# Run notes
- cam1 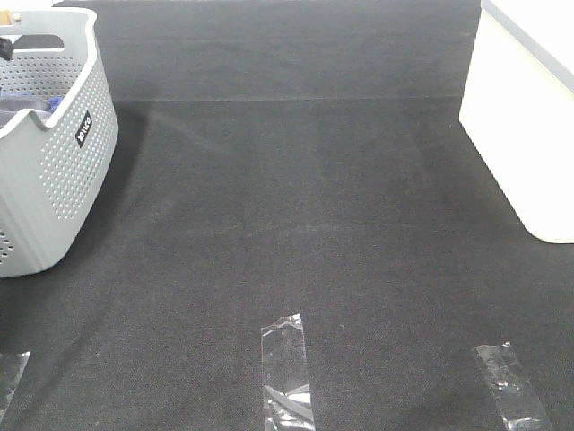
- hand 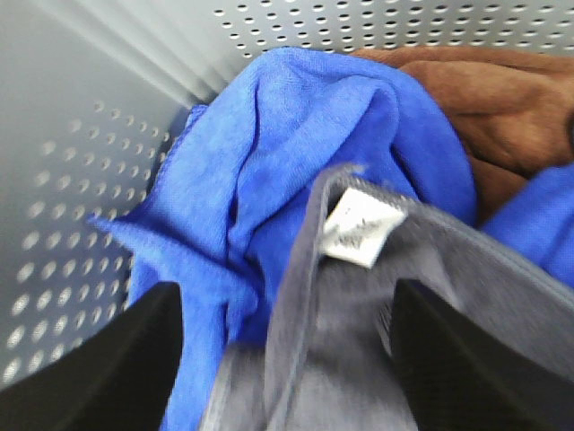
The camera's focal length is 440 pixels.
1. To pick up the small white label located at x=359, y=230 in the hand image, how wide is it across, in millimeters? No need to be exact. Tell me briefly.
The small white label located at x=359, y=230 in the hand image is roughly 24 millimetres across.
